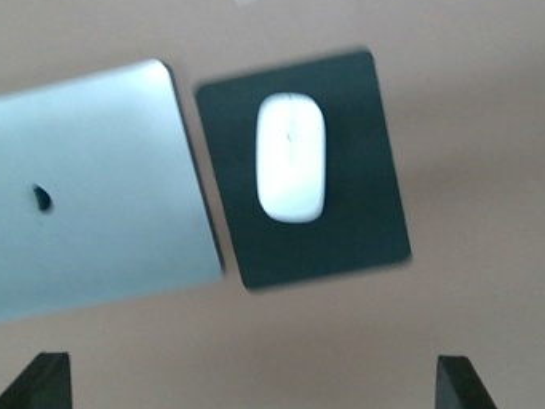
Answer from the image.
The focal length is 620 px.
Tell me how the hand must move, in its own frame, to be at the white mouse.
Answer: 0.3 inches to the right / 1.6 inches up / 15.4 inches forward
